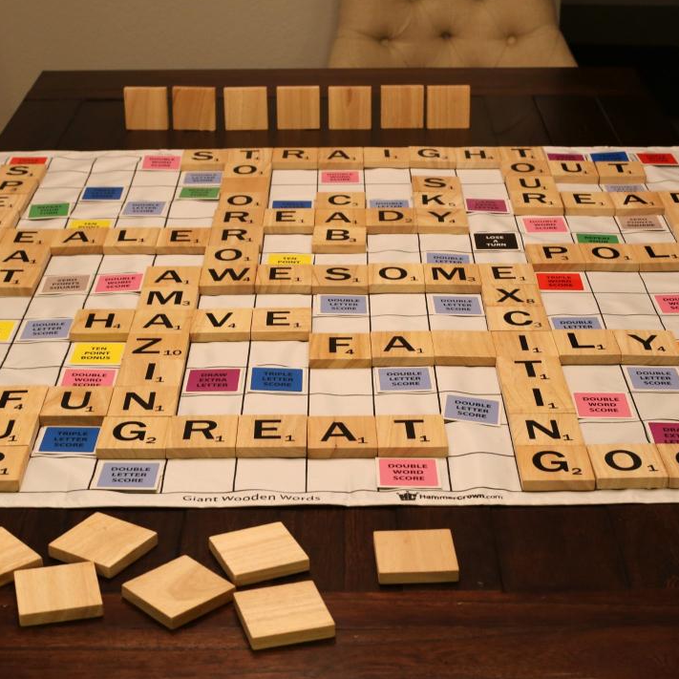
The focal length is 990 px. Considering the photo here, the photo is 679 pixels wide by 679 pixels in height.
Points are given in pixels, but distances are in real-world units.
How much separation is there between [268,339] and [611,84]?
1439mm

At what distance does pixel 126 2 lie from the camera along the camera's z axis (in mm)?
3702

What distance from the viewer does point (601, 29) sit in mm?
4154

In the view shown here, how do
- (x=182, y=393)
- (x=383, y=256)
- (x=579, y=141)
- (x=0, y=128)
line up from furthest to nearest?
(x=0, y=128) > (x=579, y=141) > (x=383, y=256) > (x=182, y=393)

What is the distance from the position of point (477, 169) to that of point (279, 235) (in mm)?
505

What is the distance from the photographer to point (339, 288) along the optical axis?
171 centimetres

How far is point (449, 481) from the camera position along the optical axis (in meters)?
1.31

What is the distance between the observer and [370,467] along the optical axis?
133 centimetres

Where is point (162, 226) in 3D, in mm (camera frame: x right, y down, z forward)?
(-346, -221, 1934)

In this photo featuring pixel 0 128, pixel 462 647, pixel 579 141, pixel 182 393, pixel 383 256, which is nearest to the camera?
pixel 462 647

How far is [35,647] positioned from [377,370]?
0.66 meters

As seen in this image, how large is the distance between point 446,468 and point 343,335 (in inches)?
13.0

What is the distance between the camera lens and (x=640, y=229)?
6.32 feet

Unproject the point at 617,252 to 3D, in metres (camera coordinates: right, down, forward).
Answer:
(0.51, -0.16, 1.81)

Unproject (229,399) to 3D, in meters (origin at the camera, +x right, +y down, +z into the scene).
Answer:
(-0.16, 0.09, 1.46)

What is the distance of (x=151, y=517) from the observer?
126 centimetres

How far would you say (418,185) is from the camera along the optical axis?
6.75 feet

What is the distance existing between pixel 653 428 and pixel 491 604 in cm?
43

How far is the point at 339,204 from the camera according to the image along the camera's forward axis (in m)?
2.00

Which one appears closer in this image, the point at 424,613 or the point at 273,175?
the point at 424,613

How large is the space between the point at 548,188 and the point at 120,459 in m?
1.10

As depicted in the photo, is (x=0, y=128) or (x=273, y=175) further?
(x=0, y=128)

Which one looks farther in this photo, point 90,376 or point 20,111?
point 20,111
